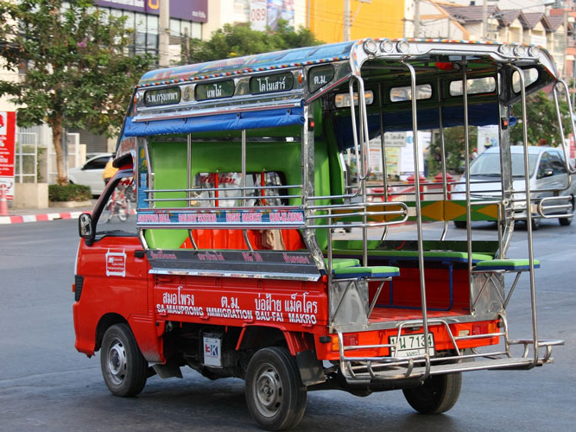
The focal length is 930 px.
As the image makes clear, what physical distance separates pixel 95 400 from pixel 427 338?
3085 millimetres

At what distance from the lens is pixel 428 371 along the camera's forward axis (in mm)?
5954

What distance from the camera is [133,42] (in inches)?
1241

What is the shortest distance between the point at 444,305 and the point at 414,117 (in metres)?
2.02

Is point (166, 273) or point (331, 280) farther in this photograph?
point (166, 273)

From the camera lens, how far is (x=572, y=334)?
10.2m

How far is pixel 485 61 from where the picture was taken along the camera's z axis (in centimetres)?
689

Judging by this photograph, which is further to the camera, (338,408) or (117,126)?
(117,126)

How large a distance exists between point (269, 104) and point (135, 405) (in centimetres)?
278

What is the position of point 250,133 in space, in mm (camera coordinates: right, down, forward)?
(-318, -691, 7776)

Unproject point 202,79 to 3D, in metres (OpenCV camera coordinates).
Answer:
(-0.64, -1.02, 6.92)

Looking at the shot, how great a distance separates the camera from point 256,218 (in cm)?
645

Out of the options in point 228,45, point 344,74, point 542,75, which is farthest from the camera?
point 228,45

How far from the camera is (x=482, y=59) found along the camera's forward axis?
267 inches

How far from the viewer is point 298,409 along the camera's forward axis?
20.4 feet

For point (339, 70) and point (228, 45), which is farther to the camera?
point (228, 45)

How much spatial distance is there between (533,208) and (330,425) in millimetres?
13956

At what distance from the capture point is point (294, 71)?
241 inches

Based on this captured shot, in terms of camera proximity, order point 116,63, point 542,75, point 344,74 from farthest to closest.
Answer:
point 116,63 → point 542,75 → point 344,74

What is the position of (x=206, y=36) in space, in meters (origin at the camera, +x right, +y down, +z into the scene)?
(-4.55, -10.05, 52.10)

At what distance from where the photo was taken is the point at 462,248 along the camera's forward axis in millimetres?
7583

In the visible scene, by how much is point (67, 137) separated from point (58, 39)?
27.2 ft

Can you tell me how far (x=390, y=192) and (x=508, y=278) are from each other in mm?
7313
